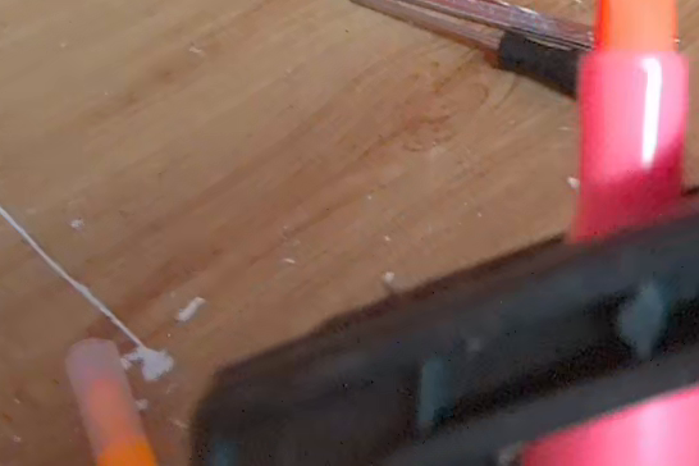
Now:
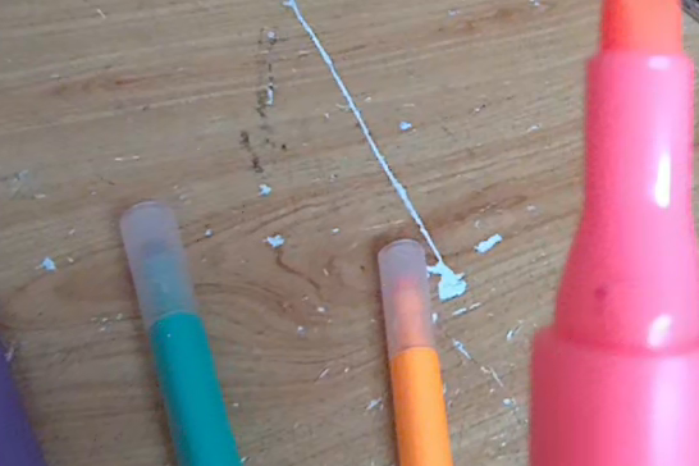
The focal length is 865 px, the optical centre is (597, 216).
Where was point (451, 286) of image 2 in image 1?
[157, 365]
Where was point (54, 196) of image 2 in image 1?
out of view
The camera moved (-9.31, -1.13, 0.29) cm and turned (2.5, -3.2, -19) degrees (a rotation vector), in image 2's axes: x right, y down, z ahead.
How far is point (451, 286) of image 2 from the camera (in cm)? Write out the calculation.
Match in image 1: (157, 365)
Lens distortion: small, but non-square pixels can throw off triangulation
Depth by eye ≈ 29.9 cm
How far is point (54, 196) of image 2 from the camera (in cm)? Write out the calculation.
Match in image 1: out of view, so can't triangulate
Depth by eye ≈ 26.9 cm
